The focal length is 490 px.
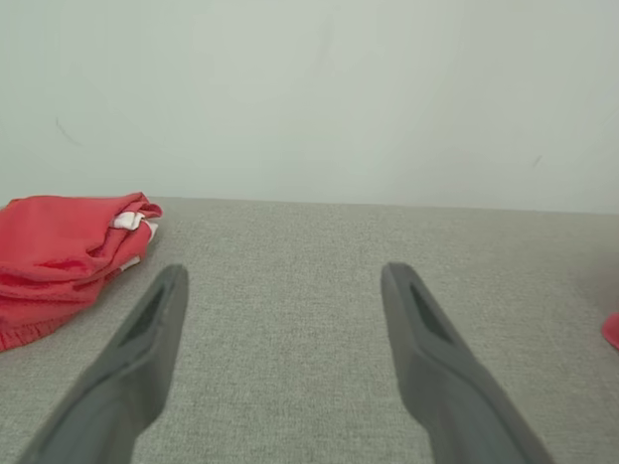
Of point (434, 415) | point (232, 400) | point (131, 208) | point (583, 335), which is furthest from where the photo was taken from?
point (131, 208)

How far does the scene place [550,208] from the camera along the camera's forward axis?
2.109ft

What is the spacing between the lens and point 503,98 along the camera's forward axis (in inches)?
23.14

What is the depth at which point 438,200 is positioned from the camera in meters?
0.638

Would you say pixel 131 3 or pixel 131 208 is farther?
pixel 131 3

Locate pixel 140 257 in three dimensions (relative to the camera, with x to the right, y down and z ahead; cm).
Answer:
(-12.1, 1.9, 33.8)

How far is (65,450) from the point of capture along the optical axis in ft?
0.199

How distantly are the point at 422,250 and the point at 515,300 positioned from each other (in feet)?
0.263

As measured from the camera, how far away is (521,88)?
0.583 meters

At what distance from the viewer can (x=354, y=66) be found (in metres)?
0.571

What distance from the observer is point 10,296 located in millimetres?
243

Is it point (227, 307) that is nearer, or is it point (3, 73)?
point (227, 307)

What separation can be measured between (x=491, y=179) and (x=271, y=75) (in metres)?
0.303

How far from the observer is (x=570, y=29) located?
557 mm

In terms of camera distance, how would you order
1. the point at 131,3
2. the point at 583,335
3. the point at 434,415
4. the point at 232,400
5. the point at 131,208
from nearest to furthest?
the point at 434,415 < the point at 232,400 < the point at 583,335 < the point at 131,208 < the point at 131,3

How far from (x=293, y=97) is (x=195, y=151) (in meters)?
0.141

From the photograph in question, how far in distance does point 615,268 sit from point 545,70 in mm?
308

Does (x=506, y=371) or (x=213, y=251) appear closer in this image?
(x=506, y=371)

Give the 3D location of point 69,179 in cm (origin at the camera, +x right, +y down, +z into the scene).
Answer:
(-31.8, -7.0, 62.2)

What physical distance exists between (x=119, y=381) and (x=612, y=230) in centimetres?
45.7

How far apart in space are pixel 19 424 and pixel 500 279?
0.300 metres

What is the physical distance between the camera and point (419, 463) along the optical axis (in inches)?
8.11

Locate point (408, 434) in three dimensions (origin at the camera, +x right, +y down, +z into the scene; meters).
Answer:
(0.046, 0.094, 0.218)
